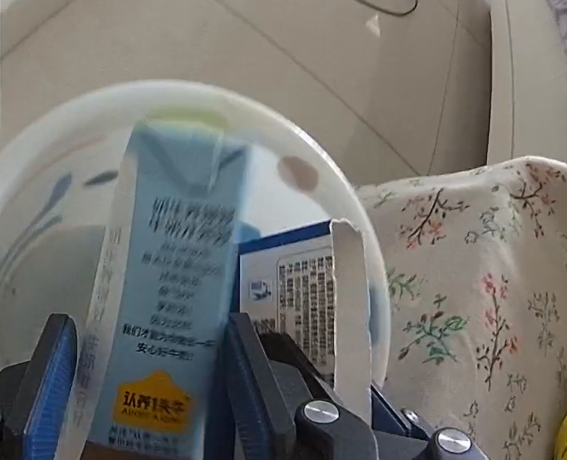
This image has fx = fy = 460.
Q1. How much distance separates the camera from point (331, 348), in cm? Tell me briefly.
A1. I'd estimate 10.8cm.

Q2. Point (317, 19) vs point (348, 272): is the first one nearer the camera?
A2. No.

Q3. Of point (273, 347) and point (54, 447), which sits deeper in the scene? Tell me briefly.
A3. Farther: point (273, 347)

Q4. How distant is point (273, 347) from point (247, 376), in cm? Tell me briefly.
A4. Approximately 1.7cm.

